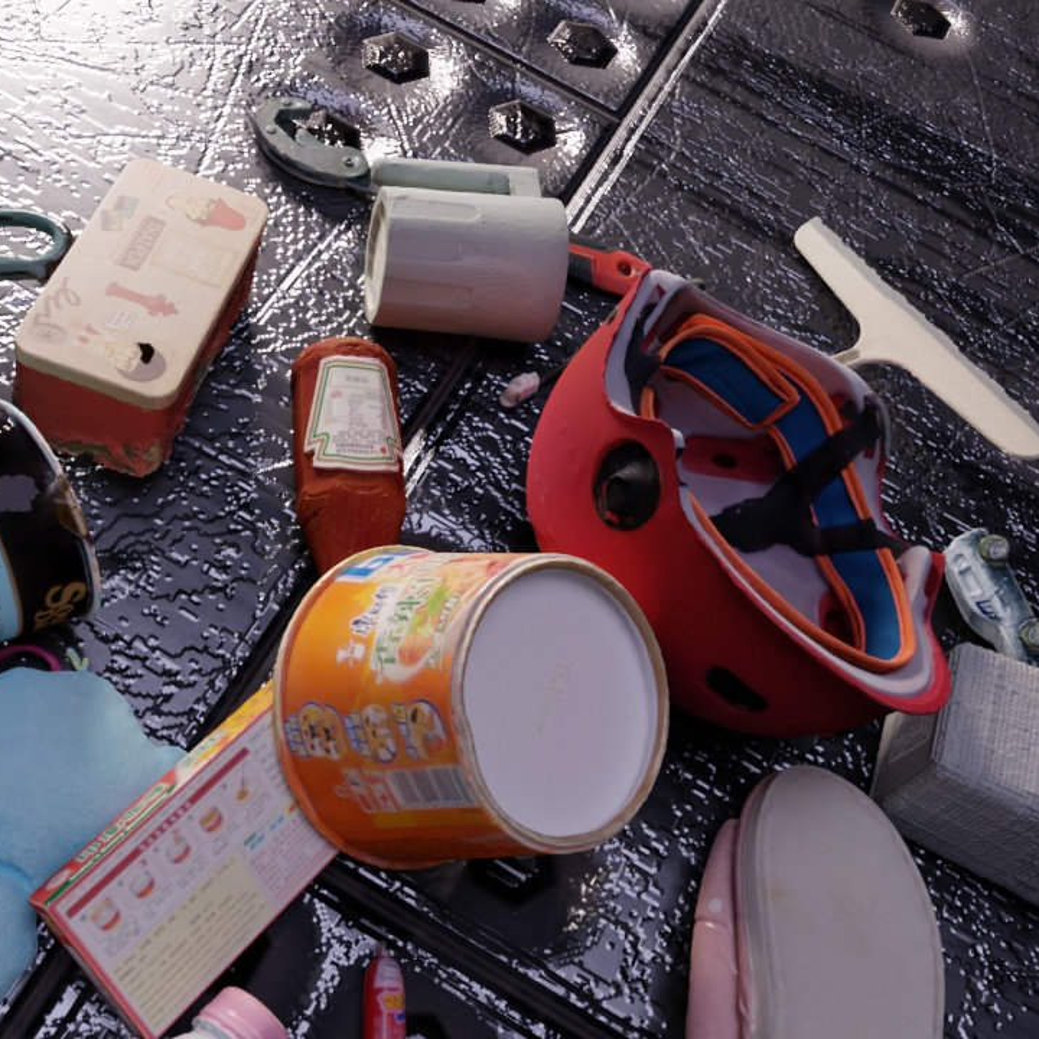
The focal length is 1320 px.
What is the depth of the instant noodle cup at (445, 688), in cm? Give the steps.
Opposite edges: (273, 705), (667, 705)
Actual size ≈ 17.1 cm
Apparent size = 667 − 273 = 394 px
Depth = focal length × actual size ÷ apparent size = 1320 × 17.1 ÷ 394 = 57.3 cm
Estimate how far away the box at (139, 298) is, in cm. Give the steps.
Opposite edges: (199, 176), (61, 449)
Actual size ≈ 16.4 cm
Apparent size = √((199 − 61)² + (449 − 176)²) = 306 px
Depth = focal length × actual size ÷ apparent size = 1320 × 16.4 ÷ 306 = 70.7 cm
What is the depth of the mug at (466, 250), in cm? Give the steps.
Opposite edges: (365, 252), (569, 252)
Actual size ≈ 11.9 cm
Apparent size = 569 − 365 = 204 px
Depth = focal length × actual size ÷ apparent size = 1320 × 11.9 ÷ 204 = 77.0 cm
